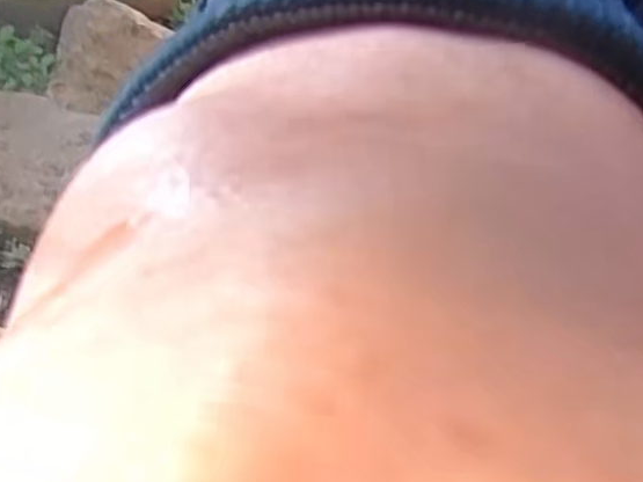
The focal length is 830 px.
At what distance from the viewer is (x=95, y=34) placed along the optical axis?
108.4cm

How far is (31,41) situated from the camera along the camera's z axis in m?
1.168

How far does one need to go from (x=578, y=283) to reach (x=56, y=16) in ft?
3.980

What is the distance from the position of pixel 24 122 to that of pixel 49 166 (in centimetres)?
11.2

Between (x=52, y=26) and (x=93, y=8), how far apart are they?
0.145 m

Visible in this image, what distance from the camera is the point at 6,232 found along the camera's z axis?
0.937 m

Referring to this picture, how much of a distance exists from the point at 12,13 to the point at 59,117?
0.232 metres

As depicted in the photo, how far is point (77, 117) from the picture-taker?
107.2cm

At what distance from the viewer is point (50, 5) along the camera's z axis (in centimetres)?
117.8

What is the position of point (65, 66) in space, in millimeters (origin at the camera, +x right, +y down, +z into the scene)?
(-348, -237, 1104)

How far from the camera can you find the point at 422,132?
0.098 m

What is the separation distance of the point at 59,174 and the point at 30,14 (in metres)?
0.340

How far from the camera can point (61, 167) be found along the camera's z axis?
98.8 centimetres

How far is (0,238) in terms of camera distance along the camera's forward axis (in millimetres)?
934

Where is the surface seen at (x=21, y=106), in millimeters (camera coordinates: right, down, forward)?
(-391, -176, 1057)

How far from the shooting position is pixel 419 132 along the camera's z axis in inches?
3.86

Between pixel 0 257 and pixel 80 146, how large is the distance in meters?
0.184

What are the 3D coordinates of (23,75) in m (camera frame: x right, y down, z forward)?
(-0.422, -0.234, 1.149)
